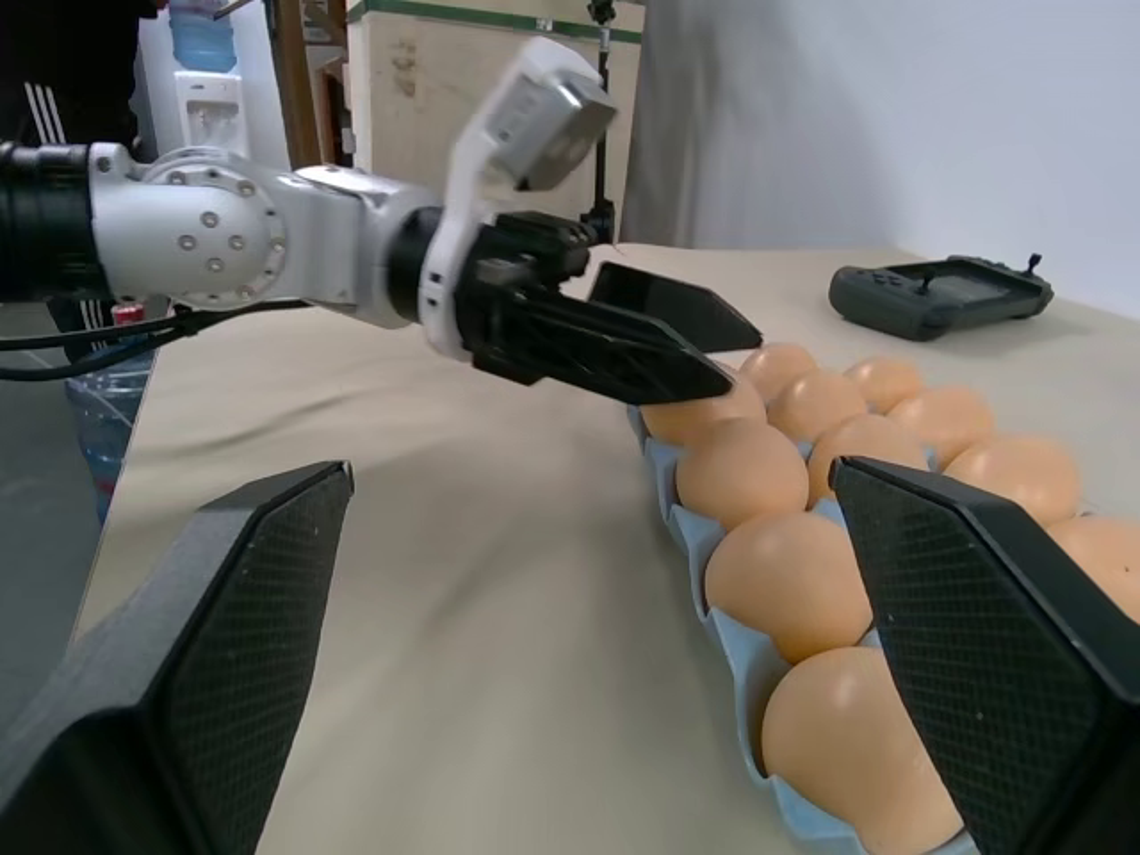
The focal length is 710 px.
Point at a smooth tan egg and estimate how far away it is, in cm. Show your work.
Position in the image: (741, 472)
Edges: (678, 489), (798, 456)
Apparent size = sqrt((798 - 678)^2 + (489 - 456)^2) = 124 px
Physical size ≈ 4.1 cm
Distance = focal length * physical size / apparent size = 710 * 4.1 / 124 = 23.5 cm
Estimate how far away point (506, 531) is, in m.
0.263
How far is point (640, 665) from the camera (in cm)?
20.7
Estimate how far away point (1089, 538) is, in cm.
19.8
